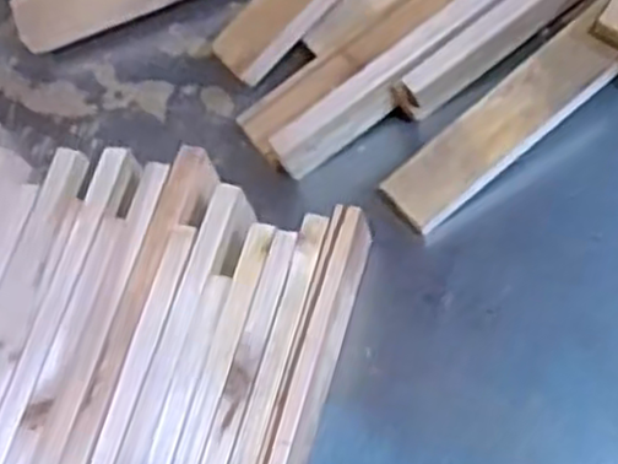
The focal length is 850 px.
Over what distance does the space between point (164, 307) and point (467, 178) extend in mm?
239

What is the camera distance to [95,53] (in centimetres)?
81.1

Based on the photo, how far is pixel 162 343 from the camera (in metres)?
0.616

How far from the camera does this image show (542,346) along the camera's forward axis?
605mm

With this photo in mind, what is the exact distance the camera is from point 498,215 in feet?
2.120

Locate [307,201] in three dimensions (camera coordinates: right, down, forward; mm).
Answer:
(3, -21, 696)

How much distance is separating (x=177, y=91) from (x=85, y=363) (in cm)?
26.6

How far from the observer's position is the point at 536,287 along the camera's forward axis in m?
0.623

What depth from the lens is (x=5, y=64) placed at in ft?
2.732

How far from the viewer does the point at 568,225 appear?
63.3cm

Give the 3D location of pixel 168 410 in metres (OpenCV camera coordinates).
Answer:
(-0.090, 0.121, 0.594)

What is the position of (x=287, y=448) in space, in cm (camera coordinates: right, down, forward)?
(-1.2, 14.2, 55.8)

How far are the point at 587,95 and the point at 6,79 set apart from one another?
1.626 feet

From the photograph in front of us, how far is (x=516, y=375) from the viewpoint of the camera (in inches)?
23.65

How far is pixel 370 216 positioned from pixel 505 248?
108mm

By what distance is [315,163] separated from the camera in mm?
703
